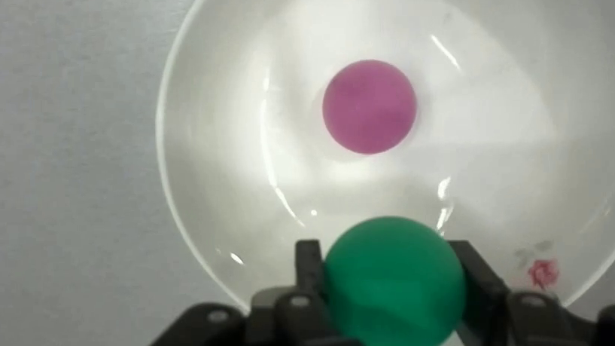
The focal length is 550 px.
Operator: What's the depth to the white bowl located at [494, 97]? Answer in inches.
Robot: Roughly 9.5 inches.
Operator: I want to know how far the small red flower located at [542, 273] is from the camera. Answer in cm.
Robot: Roughly 22.1 centimeters.
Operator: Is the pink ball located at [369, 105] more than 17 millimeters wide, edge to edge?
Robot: Yes.
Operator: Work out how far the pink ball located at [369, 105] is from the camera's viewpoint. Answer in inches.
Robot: Roughly 8.9 inches.
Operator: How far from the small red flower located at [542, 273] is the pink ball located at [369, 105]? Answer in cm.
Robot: Roughly 9.6 centimeters.
